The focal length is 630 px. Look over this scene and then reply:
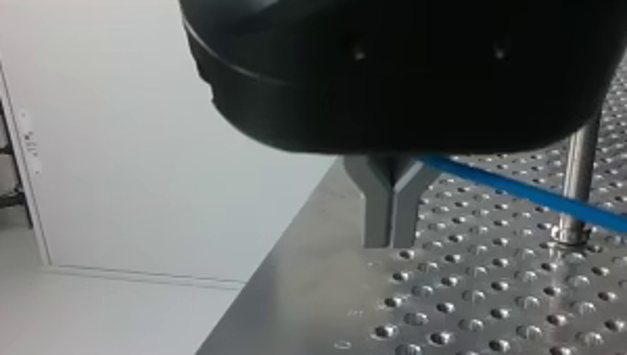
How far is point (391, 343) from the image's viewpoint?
219 millimetres

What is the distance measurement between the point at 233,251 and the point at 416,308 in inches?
50.83

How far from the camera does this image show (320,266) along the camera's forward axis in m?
0.273

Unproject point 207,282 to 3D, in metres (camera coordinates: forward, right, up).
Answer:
(1.554, -0.257, -0.258)

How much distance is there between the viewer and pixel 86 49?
139.9cm

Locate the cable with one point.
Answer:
[625,230]

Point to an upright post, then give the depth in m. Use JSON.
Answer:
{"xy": [579, 176], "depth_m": 0.271}

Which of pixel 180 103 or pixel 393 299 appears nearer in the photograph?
pixel 393 299

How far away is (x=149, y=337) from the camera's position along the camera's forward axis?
1.390 m

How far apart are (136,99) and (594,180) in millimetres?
1204

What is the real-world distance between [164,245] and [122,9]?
0.553 m

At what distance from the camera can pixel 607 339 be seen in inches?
8.48

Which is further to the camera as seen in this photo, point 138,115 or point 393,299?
point 138,115

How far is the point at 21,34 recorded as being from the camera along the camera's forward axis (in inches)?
56.47

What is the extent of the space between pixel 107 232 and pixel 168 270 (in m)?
0.174

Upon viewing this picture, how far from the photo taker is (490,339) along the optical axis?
0.716 feet

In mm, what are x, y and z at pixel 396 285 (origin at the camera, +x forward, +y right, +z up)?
(255, 34, -44)

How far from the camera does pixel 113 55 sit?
4.540 ft

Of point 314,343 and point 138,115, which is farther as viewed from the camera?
point 138,115
